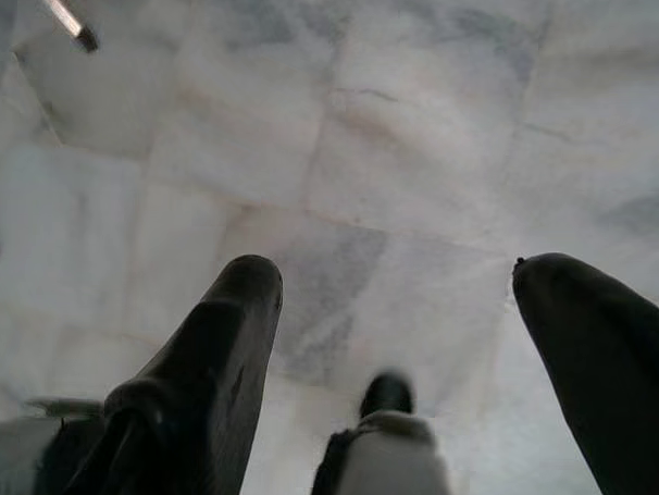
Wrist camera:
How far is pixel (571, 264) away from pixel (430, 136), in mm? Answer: around 598 mm
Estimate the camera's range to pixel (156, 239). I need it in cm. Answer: around 70.8 cm
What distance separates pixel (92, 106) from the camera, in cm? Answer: around 76.7 cm
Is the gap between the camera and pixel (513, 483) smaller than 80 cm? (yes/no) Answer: yes
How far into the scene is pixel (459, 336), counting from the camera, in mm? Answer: around 624 mm
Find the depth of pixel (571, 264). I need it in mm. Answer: around 88 mm
